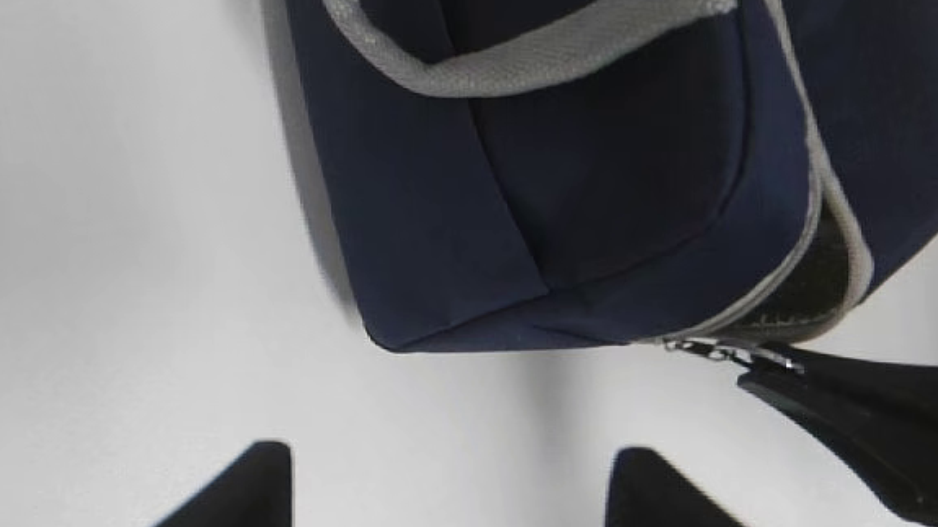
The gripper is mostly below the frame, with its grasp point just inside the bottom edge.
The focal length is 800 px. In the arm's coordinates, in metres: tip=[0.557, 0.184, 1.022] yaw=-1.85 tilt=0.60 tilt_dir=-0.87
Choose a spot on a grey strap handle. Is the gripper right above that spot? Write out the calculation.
Grey strap handle: pixel (539, 43)
Where the gripper would land: (242, 441)
Error right in the picture ≈ 0.048 m
Error up in the picture ≈ 0.109 m
Picture right, in the arm's axes = (cos(yaw), sin(yaw)) = (cos(-1.85), sin(-1.85)) = (-0.276, -0.961)
Picture up, in the arm's axes = (-sin(yaw), cos(yaw)) = (0.961, -0.276)
Move = error right * picture right + error up * picture up = 0.048 * (-0.276, -0.961) + 0.109 * (0.961, -0.276) = (0.092, -0.076) m
New position = tip + move = (0.557, 0.184) + (0.092, -0.076) = (0.649, 0.108) m
Distance to move = sqrt(0.092^2 + (-0.076)^2) = 0.119 m
Lined up (within 0.02 m)? 0.119 >= 0.02, so no
